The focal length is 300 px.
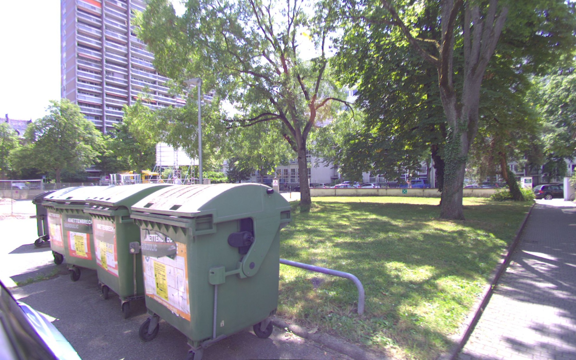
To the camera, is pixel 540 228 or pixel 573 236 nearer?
pixel 573 236

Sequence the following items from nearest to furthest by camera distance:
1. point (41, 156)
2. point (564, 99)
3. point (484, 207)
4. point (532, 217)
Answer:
1. point (532, 217)
2. point (484, 207)
3. point (564, 99)
4. point (41, 156)

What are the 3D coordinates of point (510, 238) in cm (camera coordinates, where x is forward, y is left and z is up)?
(686, -521, -133)

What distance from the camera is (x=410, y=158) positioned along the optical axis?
15.6m

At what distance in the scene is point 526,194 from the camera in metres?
20.0

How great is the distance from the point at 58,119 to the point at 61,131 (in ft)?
5.92

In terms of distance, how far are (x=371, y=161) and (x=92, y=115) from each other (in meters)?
78.8

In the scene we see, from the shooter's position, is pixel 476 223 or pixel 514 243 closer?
pixel 514 243

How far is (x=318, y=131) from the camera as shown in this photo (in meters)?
21.9

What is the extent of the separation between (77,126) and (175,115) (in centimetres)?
3597

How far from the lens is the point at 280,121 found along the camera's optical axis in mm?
18051

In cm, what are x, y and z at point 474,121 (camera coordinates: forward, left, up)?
(957, -610, 177)

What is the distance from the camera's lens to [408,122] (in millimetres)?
15962

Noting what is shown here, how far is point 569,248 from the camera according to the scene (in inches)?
258

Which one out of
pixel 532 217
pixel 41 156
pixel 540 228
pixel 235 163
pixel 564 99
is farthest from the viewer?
pixel 235 163

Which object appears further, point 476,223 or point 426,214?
point 426,214

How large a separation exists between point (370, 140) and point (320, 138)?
446cm

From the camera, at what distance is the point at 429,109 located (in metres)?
13.4

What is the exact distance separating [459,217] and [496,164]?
45.4 feet

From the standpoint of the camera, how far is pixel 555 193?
1059 inches

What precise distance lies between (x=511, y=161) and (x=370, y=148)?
38.4 ft

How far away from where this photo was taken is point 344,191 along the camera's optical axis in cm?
2780

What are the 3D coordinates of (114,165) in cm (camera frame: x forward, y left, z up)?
(5616, 3175, 240)
